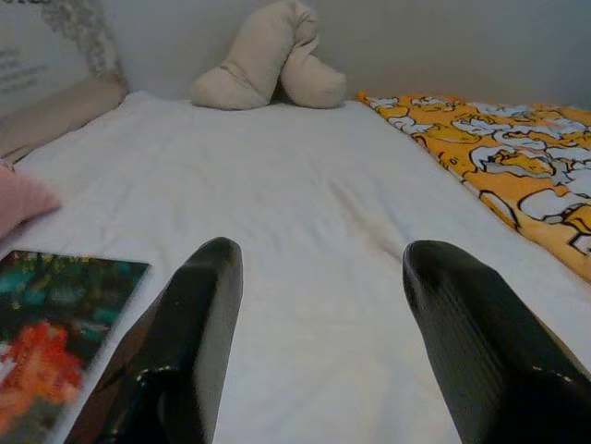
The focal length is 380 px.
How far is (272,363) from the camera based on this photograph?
308 mm

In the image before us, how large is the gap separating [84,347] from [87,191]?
0.342 m

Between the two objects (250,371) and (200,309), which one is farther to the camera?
(250,371)

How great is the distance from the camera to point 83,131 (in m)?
0.869

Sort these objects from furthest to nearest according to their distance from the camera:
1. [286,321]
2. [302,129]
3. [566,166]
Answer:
[302,129]
[566,166]
[286,321]

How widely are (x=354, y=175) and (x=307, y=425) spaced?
480 millimetres

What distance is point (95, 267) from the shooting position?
1.310 ft

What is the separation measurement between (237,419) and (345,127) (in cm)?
82.3

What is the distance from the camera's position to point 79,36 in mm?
1052

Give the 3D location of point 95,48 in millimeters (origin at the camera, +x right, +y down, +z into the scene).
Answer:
(-598, -514, 1130)

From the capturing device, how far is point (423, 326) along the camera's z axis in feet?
0.297

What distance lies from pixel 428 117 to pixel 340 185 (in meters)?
0.602

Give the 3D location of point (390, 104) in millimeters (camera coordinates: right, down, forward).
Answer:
(311, -379, 1235)

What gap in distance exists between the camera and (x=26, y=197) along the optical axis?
455 mm

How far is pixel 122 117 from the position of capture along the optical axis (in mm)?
984

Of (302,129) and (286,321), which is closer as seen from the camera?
(286,321)

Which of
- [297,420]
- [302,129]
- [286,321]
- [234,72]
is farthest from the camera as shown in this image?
[234,72]

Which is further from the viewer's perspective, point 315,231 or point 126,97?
point 126,97

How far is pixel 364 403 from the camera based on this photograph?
11.23 inches

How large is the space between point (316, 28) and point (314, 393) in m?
1.142

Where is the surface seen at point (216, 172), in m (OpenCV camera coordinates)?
(-0.140, -0.084, 0.673)

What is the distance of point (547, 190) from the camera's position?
61.9 cm

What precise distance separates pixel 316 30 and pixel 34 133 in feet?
2.711
